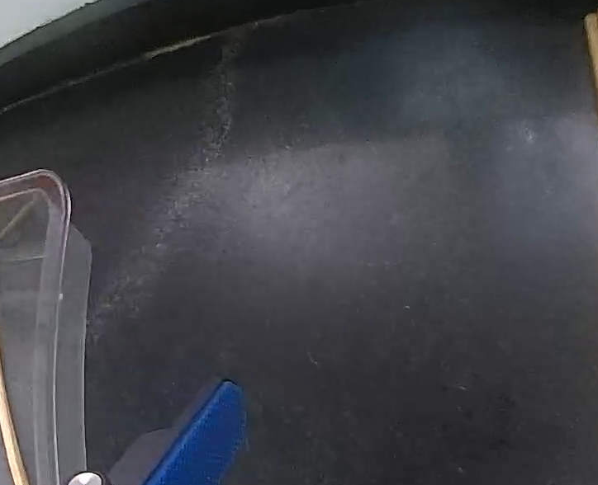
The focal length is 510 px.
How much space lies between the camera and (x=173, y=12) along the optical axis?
24.5 cm

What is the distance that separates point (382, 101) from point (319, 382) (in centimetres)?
12.2

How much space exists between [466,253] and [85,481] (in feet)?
0.50

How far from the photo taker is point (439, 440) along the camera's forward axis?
0.17 m

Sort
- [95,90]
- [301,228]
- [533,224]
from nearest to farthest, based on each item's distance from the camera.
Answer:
[533,224] < [301,228] < [95,90]

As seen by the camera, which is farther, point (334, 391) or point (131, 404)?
point (131, 404)

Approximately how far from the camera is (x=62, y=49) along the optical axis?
26.7 centimetres

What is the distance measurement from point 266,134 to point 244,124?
0.046 feet

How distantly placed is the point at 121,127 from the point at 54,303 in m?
0.10

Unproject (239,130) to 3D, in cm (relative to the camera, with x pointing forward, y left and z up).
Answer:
(23.6, 2.9, 5.2)

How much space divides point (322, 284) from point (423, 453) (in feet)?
0.25

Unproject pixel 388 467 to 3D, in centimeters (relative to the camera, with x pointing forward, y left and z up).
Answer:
(17.1, -2.9, -8.2)

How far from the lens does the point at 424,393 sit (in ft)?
0.57

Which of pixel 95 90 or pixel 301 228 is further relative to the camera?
pixel 95 90

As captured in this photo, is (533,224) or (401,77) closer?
(533,224)

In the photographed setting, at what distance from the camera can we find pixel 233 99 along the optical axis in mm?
244

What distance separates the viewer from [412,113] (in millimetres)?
210

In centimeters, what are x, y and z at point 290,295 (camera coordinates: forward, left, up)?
(20.3, 0.4, -2.1)

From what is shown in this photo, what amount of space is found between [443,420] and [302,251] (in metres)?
0.09

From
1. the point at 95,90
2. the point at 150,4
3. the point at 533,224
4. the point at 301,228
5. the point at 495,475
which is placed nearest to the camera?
the point at 495,475

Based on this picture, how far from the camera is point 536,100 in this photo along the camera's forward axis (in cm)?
19.4

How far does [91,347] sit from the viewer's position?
230mm

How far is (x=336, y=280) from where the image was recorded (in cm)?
19.8
